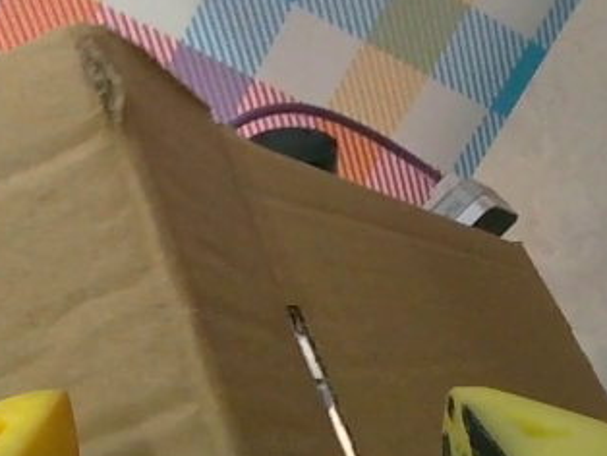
The surface at <549, 49> lies at roughly eighty-six centimetres from the camera.
The surface at <370, 2> lies at roughly seventy-eight centimetres from the camera.
The surface at <387, 397> lies at roughly eighteen centimetres from the camera.
The surface at <159, 269> lies at roughly eleven centimetres from the camera.
The surface at <476, 18> lies at roughly eighty-two centimetres from the camera.
The surface at <221, 321> lies at roughly twelve centimetres from the camera.
